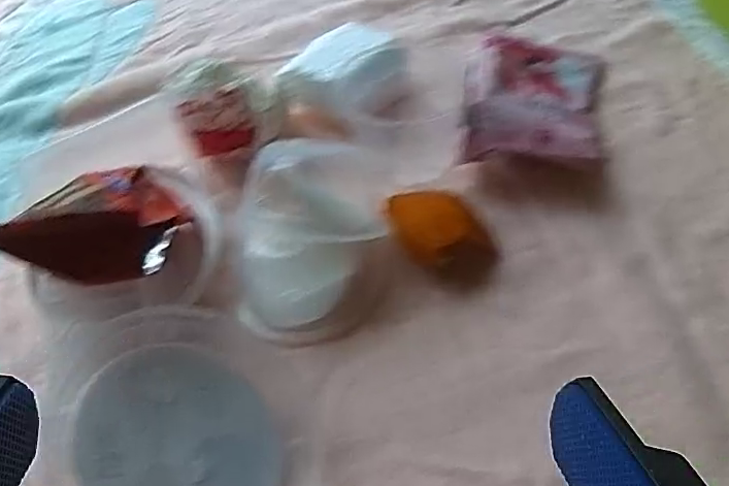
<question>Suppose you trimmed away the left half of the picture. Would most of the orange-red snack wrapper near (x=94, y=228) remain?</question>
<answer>no</answer>
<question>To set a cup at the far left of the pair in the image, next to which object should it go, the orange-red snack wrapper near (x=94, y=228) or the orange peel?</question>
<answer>the orange-red snack wrapper</answer>
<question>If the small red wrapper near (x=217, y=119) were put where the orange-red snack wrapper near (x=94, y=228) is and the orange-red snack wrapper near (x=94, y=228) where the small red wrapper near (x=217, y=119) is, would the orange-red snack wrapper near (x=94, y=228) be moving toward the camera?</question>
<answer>no</answer>
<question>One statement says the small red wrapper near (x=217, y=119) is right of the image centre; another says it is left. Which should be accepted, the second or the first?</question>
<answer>the second</answer>
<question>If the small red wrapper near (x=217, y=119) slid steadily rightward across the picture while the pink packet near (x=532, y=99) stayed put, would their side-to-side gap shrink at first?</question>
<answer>yes</answer>
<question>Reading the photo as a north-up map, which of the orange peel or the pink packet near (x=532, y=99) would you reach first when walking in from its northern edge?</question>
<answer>the pink packet</answer>
